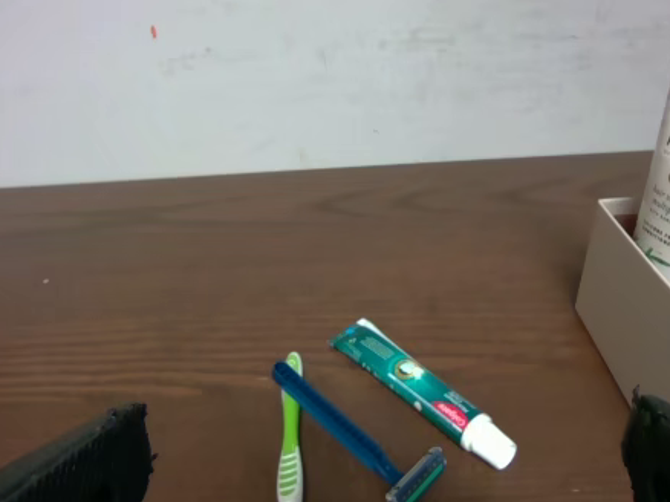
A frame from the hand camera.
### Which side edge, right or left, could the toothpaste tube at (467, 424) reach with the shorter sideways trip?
Right.

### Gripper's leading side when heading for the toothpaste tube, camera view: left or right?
Right.

